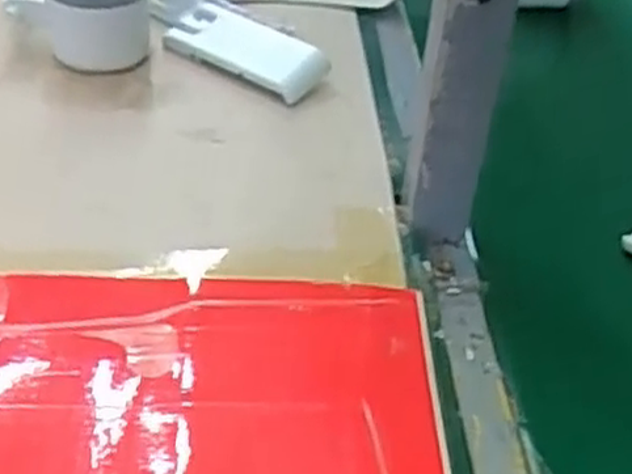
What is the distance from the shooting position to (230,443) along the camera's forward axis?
360 millimetres

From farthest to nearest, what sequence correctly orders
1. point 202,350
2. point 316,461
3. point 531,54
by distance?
1. point 531,54
2. point 202,350
3. point 316,461

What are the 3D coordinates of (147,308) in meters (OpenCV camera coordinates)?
(-0.074, 0.031, 0.411)

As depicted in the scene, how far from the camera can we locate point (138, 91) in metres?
0.56

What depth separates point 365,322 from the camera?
405 millimetres

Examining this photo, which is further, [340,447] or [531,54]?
[531,54]

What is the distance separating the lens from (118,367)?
1.269 ft

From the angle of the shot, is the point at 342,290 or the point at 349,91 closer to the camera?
the point at 342,290

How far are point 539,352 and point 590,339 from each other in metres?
0.03

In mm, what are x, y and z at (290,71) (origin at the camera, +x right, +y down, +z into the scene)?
(-15, -97, 550)

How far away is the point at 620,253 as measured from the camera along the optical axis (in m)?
0.49

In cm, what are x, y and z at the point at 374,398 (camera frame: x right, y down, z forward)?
(2.4, 6.5, 37.8)

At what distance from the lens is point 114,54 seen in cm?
55.9

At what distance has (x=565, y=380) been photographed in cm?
52.8

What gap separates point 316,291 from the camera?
0.42 meters

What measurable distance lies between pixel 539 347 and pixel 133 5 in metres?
0.30

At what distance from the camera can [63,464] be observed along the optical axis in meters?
0.35

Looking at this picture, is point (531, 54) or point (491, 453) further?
point (531, 54)

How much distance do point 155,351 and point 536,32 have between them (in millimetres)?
412

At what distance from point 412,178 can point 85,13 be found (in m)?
0.23

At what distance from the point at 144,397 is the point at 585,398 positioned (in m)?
0.27

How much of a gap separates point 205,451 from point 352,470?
0.06 metres

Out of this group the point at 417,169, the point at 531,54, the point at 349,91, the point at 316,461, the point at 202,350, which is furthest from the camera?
the point at 531,54
